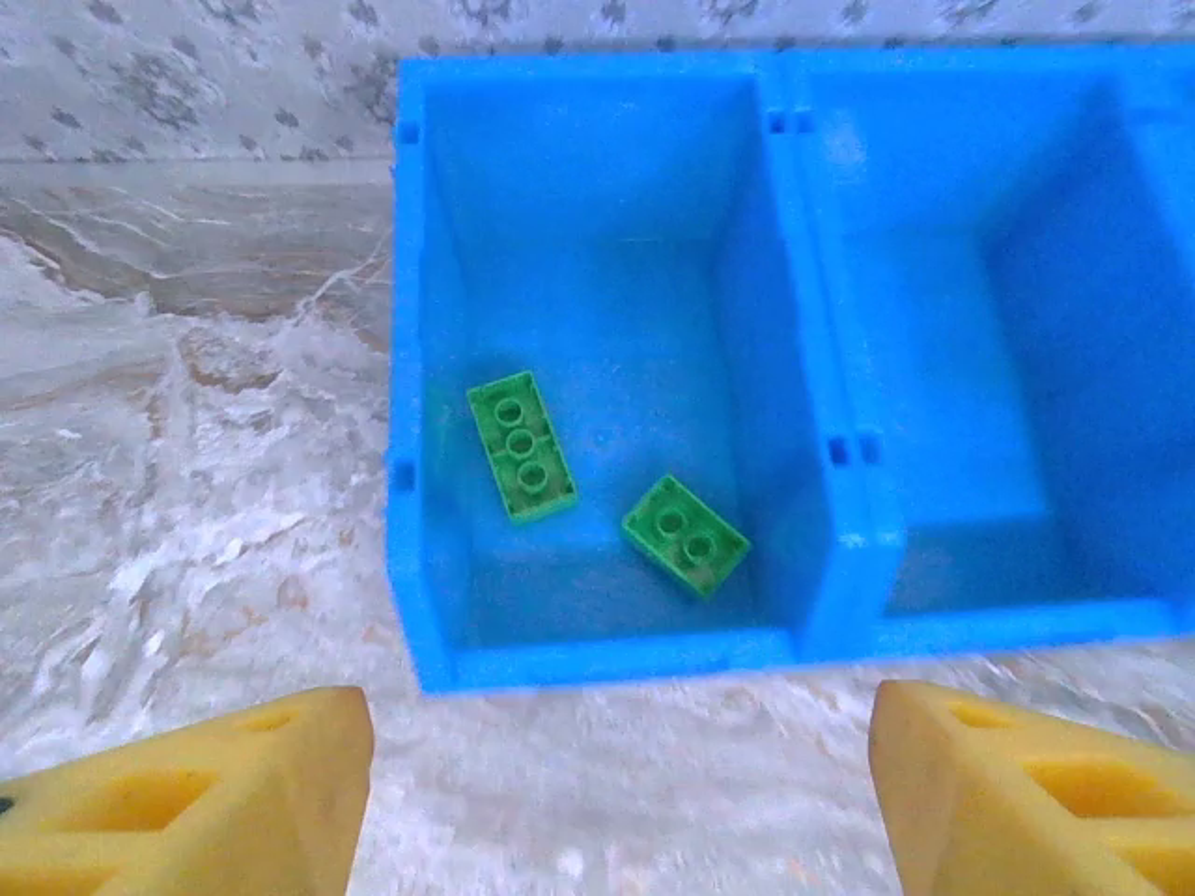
**Question:** Looking at the small green plastic lego brick at (536, 486), how wide is it?
(a) 0.032 m
(b) 0.022 m
**Answer:** (a) 0.032 m

**Question:** What depth would a depth sensor at the camera report for the blue container at (740, 275)?
(a) 0.619 m
(b) 0.330 m
(c) 1.163 m
**Answer:** (b) 0.330 m

